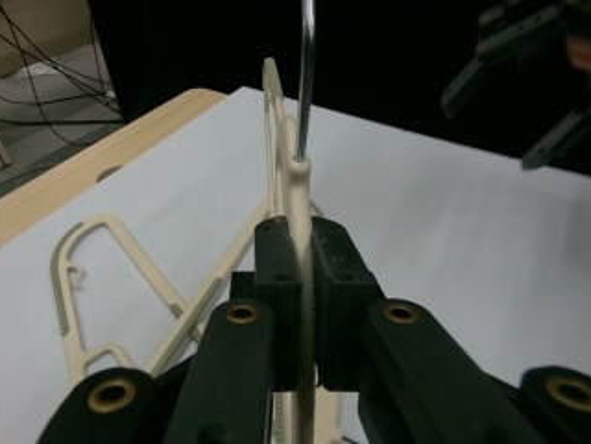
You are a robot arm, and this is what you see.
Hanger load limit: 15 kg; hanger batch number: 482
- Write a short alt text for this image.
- Robot gripper holding a beige clothes hanger
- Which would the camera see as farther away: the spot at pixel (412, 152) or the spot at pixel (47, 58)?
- The spot at pixel (47, 58)
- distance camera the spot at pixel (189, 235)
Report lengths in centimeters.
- 36.9cm
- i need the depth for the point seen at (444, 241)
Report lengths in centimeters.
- 38.1cm
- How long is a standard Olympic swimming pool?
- A standard Olympic swimming pool is 50 metres long.
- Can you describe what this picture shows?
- A black robotic gripper holds a beige plastic hanger with a metal hook upright over a white-covered table, with more beige hanger parts lying on the surface.
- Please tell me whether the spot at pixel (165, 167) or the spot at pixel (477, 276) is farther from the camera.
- The spot at pixel (165, 167)
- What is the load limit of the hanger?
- The hanger's load limit is 15 kg.
